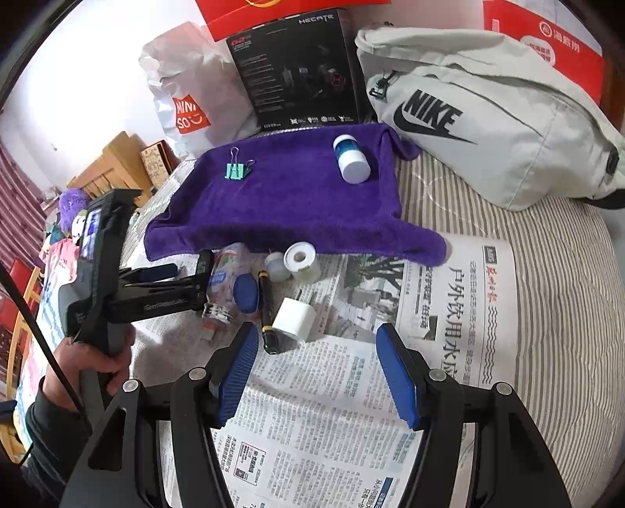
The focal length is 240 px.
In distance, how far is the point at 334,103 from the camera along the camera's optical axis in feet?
1.166

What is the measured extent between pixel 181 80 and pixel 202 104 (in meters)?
0.068

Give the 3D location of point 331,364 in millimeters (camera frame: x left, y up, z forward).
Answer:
(-12, -80, 185)

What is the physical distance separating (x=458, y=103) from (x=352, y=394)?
1.034 feet

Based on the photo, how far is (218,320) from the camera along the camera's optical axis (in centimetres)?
21.0

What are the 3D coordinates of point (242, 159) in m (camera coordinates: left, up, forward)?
(0.133, 0.189, 0.381)

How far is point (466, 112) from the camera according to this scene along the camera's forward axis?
188mm

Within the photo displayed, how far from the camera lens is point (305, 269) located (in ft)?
0.697

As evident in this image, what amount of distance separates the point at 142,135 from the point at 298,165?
0.819 meters

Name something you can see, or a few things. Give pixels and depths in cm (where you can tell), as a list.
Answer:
- blue-and-white bottle [350,158]: 26.3 cm
- tape roll [300,258]: 22.2 cm
- purple towel [297,195]: 29.9 cm
- clear watermelon pouch [227,274]
- grey Nike bag [488,117]: 16.6 cm
- red box [547,47]

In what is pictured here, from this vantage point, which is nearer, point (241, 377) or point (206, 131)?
point (241, 377)

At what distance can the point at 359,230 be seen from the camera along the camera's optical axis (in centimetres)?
21.0

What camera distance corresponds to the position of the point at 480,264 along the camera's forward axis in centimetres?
18.9

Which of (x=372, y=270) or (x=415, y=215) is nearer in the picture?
(x=372, y=270)

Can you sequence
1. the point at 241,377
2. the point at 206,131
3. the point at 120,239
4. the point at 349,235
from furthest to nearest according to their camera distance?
1. the point at 206,131
2. the point at 349,235
3. the point at 120,239
4. the point at 241,377

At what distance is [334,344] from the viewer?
0.194 meters

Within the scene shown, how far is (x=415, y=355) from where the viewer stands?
0.284ft

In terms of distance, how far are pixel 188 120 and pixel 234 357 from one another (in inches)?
18.44
